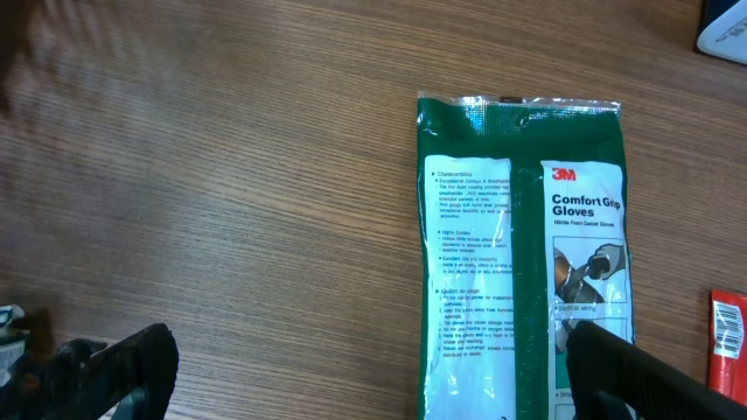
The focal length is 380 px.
[request] Would you say the red snack packet is left or right of the gripper?
[reply] right
[request] Does reaching the package @ (522, 181) mean moving the hand left or right?
[reply] right
[request] How far should the end effector advance along its axis to be level with the package @ (522, 181) (inches)? Leave out the unit.
[reply] 5.7
[request] depth of the red snack packet
(in inches) Leave out the unit.
[reply] 9.1
[request] In the tool frame, what's the up-or-down component of the offset to the red snack packet from the tool axis (inches)? Leave out the unit. Use signs: + is down.
[reply] +4.6
